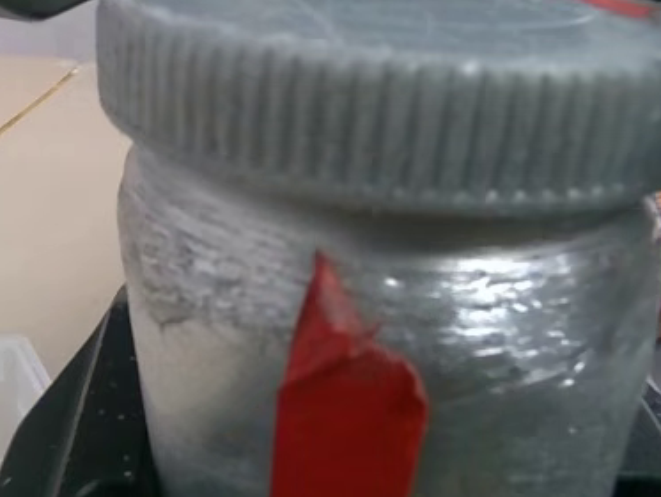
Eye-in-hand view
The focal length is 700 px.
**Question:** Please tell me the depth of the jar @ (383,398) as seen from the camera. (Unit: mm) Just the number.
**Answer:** 55

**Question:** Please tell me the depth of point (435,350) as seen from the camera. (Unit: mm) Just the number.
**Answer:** 56

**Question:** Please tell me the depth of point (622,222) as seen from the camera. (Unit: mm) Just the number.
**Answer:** 59

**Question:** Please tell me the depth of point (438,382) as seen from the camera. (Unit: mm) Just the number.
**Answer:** 56

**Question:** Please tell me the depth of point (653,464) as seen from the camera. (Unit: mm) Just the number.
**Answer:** 64

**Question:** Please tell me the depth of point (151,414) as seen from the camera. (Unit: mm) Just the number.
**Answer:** 61

